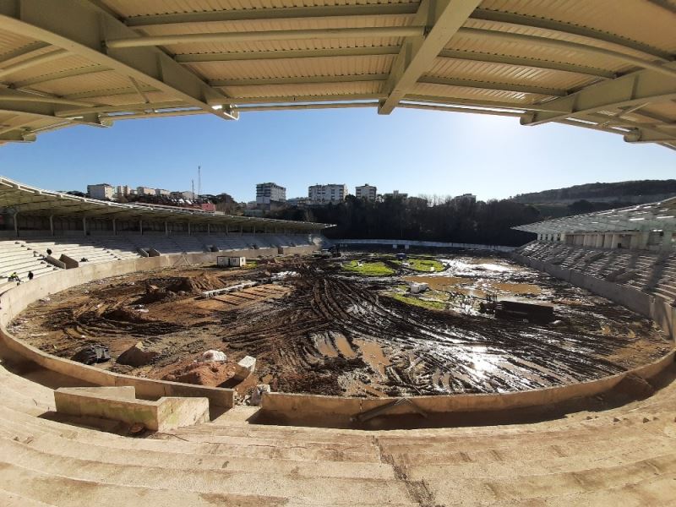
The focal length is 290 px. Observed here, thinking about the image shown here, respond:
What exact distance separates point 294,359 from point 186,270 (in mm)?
25272

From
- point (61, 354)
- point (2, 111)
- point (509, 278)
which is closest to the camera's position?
point (2, 111)

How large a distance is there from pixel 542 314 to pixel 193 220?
42624 mm

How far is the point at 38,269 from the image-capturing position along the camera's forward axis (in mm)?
21438

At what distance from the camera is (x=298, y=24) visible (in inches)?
173

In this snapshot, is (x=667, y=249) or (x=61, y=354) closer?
(x=61, y=354)

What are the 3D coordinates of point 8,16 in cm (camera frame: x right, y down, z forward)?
(-400, -288, 349)

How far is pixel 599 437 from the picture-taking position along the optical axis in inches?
207

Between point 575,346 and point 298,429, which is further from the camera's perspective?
point 575,346

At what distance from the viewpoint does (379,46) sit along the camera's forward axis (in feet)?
16.8

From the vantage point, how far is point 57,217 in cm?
2842

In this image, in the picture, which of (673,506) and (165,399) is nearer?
(673,506)

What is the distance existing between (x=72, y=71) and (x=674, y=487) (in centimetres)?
1183

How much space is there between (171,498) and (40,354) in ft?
28.8

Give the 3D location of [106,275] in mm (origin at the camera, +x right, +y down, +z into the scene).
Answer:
(-21002, 1951, 26000)

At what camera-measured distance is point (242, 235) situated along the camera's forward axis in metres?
53.3

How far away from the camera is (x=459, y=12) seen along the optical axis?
356 centimetres

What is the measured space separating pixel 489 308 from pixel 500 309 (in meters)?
0.85

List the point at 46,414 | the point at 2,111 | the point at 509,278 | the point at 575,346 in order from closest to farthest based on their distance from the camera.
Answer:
the point at 46,414, the point at 2,111, the point at 575,346, the point at 509,278

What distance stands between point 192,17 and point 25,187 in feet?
82.0

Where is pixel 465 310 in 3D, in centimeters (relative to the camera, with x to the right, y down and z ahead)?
(781, 350, 1764)

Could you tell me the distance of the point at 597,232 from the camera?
1361 inches

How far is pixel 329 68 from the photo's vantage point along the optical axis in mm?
5805
